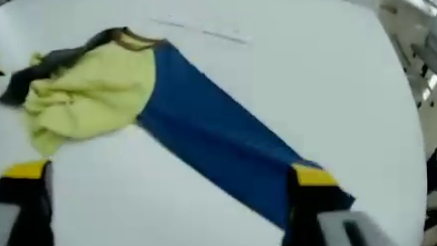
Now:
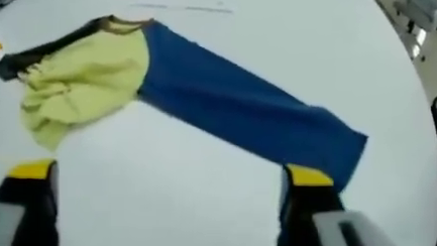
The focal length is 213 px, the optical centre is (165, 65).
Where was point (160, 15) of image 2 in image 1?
[174, 36]
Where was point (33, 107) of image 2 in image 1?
[34, 112]
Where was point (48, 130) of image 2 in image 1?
[45, 139]
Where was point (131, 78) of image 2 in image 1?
[134, 100]
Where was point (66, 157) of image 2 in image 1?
[59, 168]
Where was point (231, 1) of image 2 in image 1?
[248, 31]
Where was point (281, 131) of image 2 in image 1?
[268, 182]
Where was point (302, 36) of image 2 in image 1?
[312, 81]
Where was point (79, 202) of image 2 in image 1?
[64, 212]
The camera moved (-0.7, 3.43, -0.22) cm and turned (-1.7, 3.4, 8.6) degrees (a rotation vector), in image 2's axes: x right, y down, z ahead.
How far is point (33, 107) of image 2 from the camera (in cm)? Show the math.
In image 1: (34, 112)
Lens distortion: too large to triangulate
Estimated depth ≈ 30.2 cm
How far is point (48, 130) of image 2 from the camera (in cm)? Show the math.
In image 1: (45, 139)
Lens distortion: too large to triangulate
Estimated depth ≈ 27.8 cm
